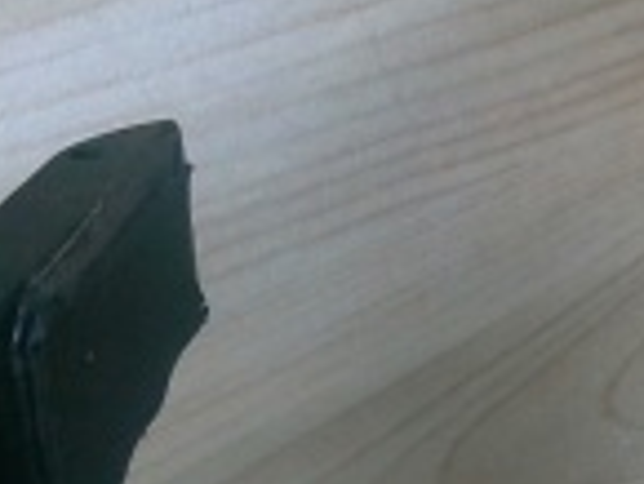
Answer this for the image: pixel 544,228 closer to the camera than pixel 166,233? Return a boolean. false
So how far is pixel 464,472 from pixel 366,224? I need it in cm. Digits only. 4.4
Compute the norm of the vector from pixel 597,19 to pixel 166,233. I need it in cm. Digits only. 10.0
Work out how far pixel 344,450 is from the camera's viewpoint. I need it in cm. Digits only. 15.7
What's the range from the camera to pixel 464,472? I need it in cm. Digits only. 15.4
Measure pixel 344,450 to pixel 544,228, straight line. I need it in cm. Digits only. 4.9
